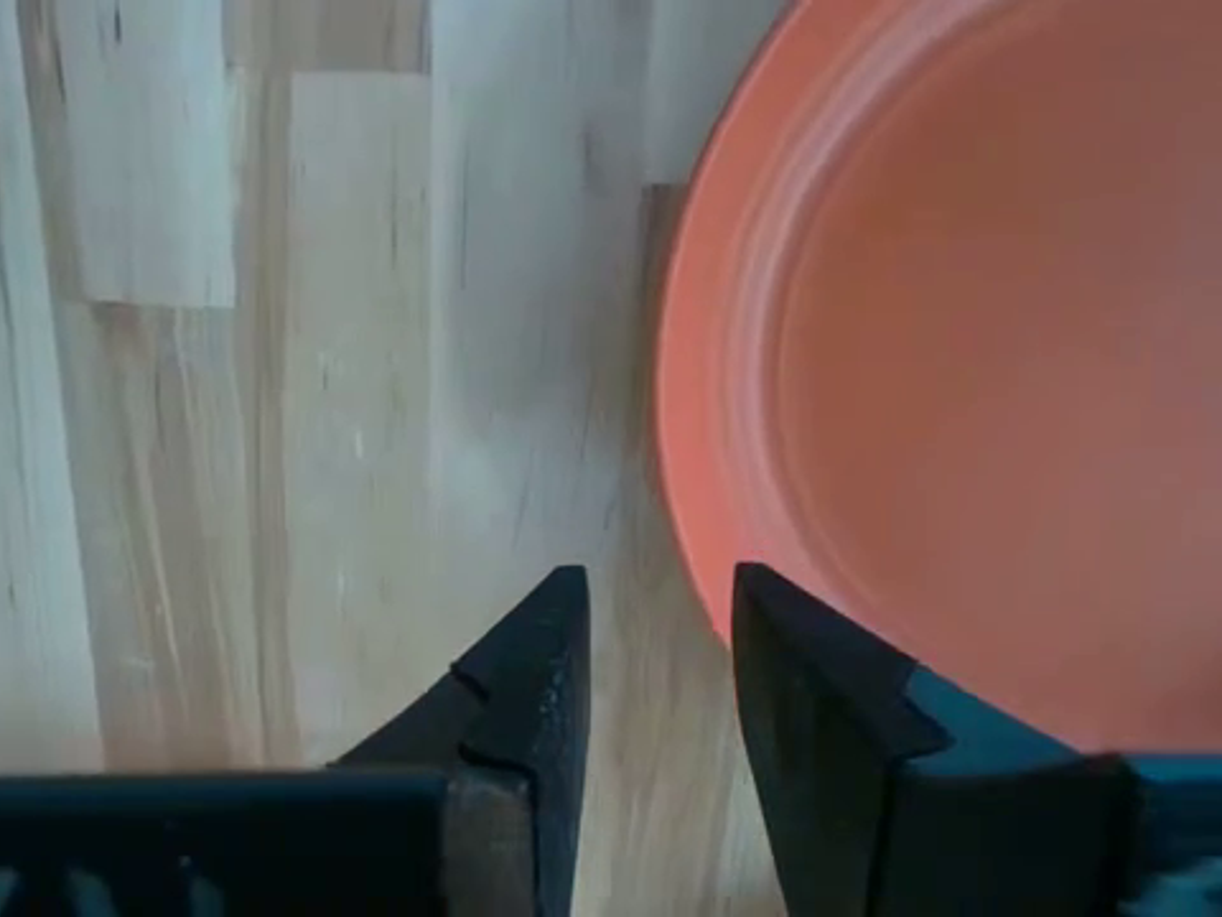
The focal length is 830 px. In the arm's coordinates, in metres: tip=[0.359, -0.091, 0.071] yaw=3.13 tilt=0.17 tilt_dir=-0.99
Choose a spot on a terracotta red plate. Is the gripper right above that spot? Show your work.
Terracotta red plate: pixel (1019, 380)
Going straight down, the gripper lands at: (666, 501)
Gap right in the image ≈ 0.075 m
Gap up in the image ≈ 0.020 m
Image right, in the arm's axes = (cos(yaw), sin(yaw)) = (cos(3.13), sin(3.13)) = (-1.000, 0.012)
Image up, in the arm's axes = (-sin(yaw), cos(yaw)) = (-0.012, -1.000)
Move = gap right · image right + gap up · image up = 0.075 · (-1.000, 0.012) + 0.020 · (-0.012, -1.000) = (-0.075, -0.019) m
Goal = tip + move = (0.359, -0.091) + (-0.075, -0.019) = (0.284, -0.110) m
Distance to move = √((-0.075)² + (-0.019)²) = 0.077 m
Lined up (within 0.02 m)? 0.077 ≥ 0.02, so no
